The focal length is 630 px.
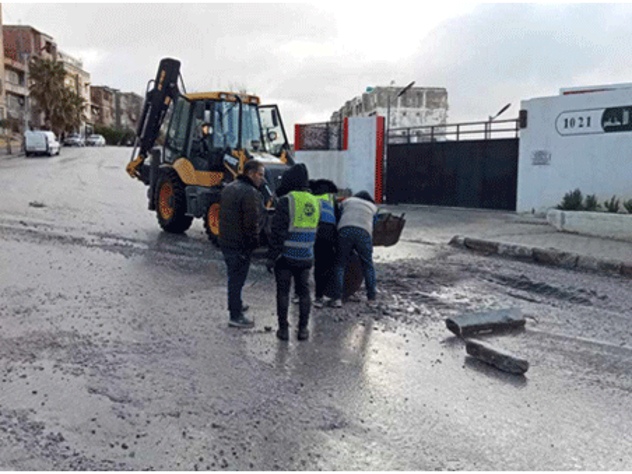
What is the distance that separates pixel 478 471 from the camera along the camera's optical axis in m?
3.62

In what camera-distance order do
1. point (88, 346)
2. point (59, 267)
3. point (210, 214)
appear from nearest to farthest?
point (88, 346), point (59, 267), point (210, 214)

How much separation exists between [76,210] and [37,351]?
10.5 metres

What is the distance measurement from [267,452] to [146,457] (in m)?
0.69

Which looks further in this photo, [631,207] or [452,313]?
[631,207]

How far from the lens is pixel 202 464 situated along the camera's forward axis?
351 centimetres

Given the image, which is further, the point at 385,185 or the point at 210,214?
the point at 385,185

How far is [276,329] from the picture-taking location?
249 inches

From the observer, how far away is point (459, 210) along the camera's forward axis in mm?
18679

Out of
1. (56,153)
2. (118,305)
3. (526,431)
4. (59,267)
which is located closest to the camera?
(526,431)

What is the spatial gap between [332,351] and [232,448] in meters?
2.07

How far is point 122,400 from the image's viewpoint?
14.1 feet

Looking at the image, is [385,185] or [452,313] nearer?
[452,313]

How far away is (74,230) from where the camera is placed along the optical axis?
12022 mm

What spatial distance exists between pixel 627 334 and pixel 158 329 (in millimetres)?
4735

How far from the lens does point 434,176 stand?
20.0 meters

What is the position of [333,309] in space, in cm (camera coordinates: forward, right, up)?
(712, 20, -82)

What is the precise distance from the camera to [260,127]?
11.8 metres

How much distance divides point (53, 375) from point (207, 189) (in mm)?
6851

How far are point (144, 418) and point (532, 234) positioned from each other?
35.7 ft

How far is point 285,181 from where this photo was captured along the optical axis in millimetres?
6111

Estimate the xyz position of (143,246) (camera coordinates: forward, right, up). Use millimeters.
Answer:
(10748, -2942, -166)

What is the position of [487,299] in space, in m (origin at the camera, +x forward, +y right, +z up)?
(7.96, 2.15, -0.79)
